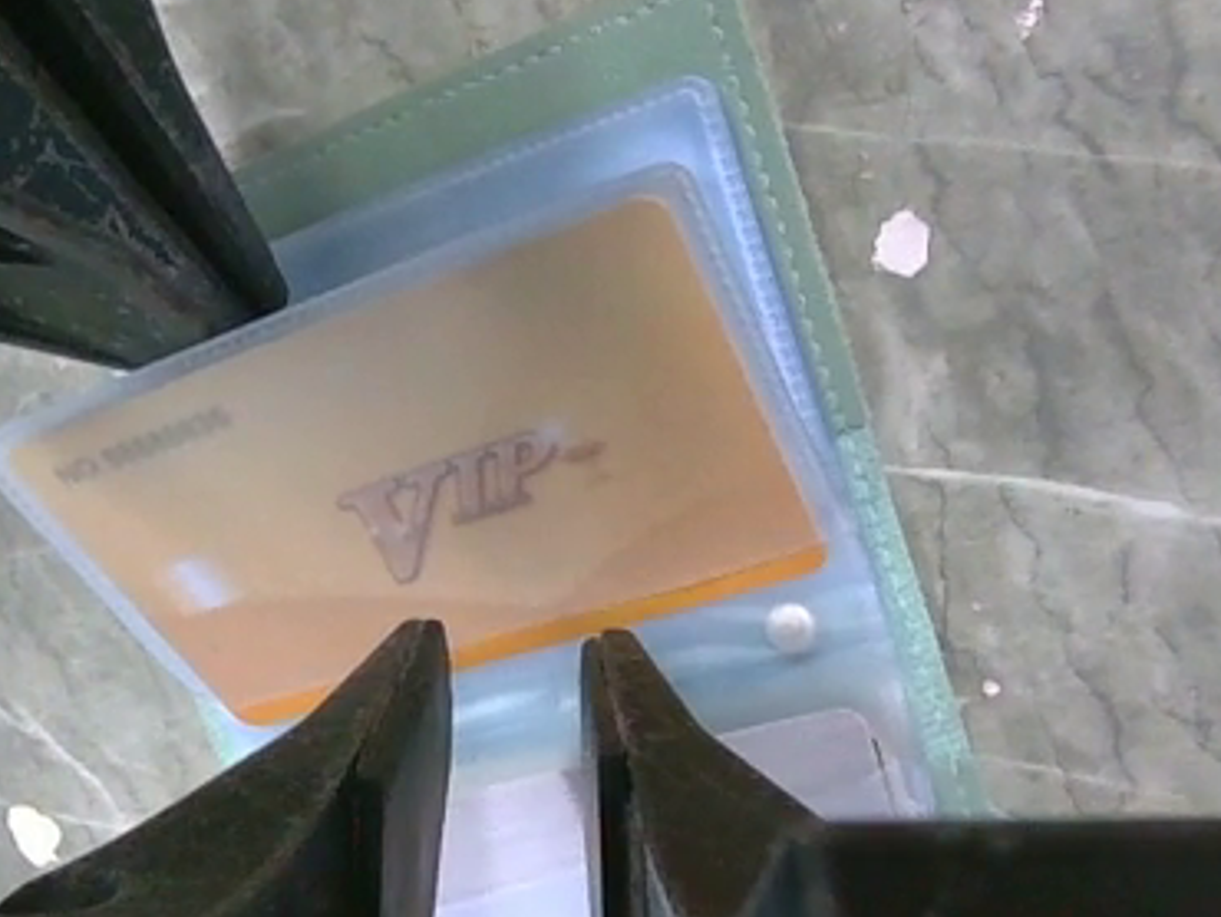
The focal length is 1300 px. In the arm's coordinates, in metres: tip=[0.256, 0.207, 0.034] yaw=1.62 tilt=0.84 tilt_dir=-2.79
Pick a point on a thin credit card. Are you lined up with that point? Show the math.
Thin credit card: pixel (519, 450)
Spot straight below the gripper: (568, 619)
Offset right in the picture ≈ -0.003 m
Offset up in the picture ≈ 0.021 m
Picture right, in the arm's axes = (cos(yaw), sin(yaw)) = (cos(1.62), sin(1.62)) = (-0.049, 0.999)
Picture up, in the arm's axes = (-sin(yaw), cos(yaw)) = (-0.999, -0.049)
Move = offset right · picture right + offset up · picture up = -0.003 · (-0.049, 0.999) + 0.021 · (-0.999, -0.049) = (-0.021, -0.004) m
New position = tip + move = (0.256, 0.207) + (-0.021, -0.004) = (0.235, 0.203) m
Length of the move = √((-0.021)² + (-0.004)²) = 0.021 m
Lined up (within 0.02 m)? 0.021 ≥ 0.02, so no
